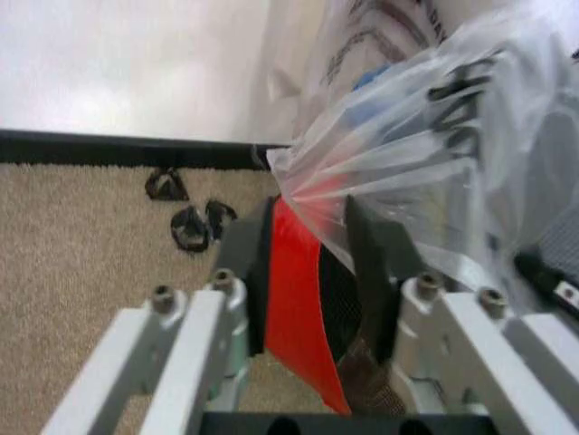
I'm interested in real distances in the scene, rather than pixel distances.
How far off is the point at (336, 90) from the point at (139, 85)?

Somewhere around 10.4 inches.

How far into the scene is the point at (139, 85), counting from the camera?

The depth is 15.1 inches.

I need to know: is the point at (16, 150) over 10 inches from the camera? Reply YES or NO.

YES

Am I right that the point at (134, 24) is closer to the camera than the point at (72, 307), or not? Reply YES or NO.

YES

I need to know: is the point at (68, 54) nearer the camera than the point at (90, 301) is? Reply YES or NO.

YES

